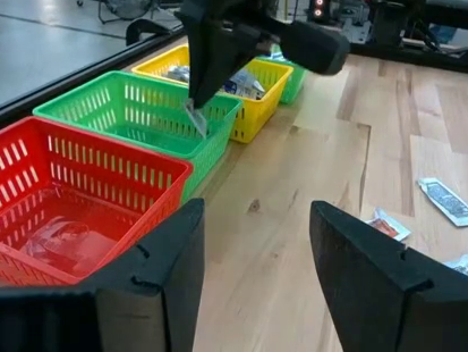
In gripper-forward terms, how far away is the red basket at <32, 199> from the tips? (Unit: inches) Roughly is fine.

Around 7 inches to go.

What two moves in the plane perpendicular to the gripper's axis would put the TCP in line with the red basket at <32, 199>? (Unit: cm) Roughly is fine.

Move 18 centimetres left and 9 centimetres down.

